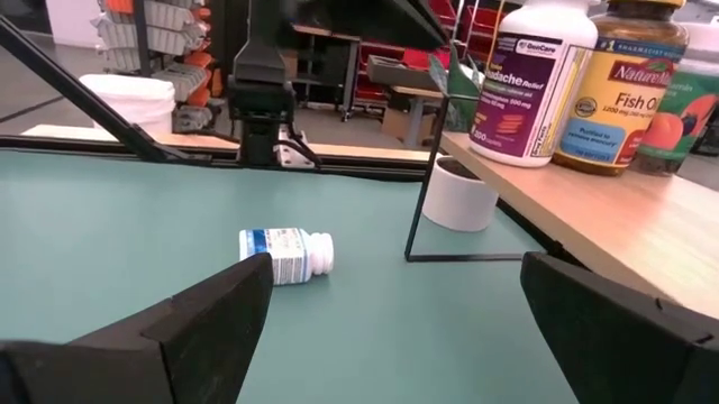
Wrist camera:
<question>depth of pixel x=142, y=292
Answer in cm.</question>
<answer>29.3 centimetres</answer>
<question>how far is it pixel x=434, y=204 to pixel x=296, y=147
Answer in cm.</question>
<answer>23.2 centimetres</answer>
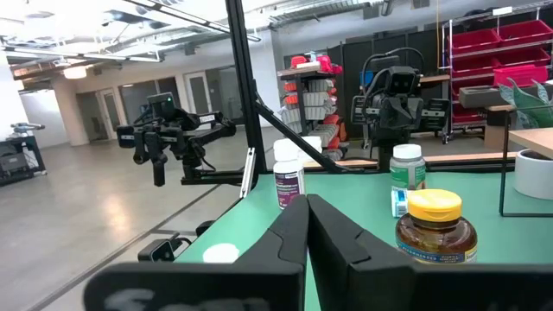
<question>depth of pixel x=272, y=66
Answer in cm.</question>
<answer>495.4 centimetres</answer>
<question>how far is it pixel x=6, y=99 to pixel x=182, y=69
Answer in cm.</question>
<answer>283.4 centimetres</answer>
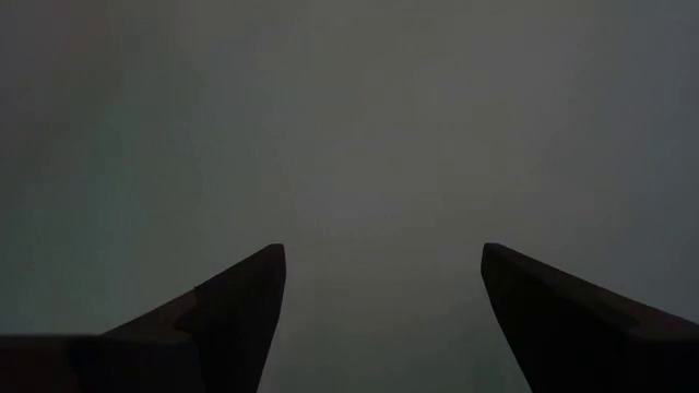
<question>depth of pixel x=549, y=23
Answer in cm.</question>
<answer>18.7 centimetres</answer>
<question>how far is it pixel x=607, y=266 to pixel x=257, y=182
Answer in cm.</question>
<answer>14.8 centimetres</answer>
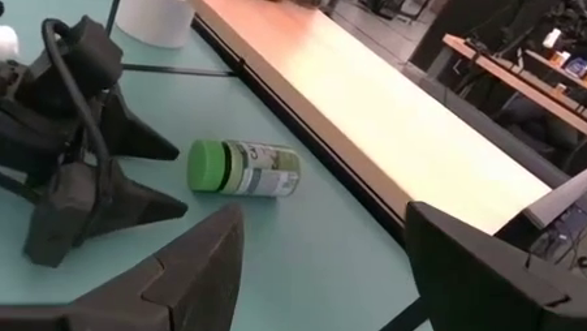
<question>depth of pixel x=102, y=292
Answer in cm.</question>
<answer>6.1 centimetres</answer>
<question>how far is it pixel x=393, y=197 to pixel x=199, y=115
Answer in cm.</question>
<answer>30.0 centimetres</answer>
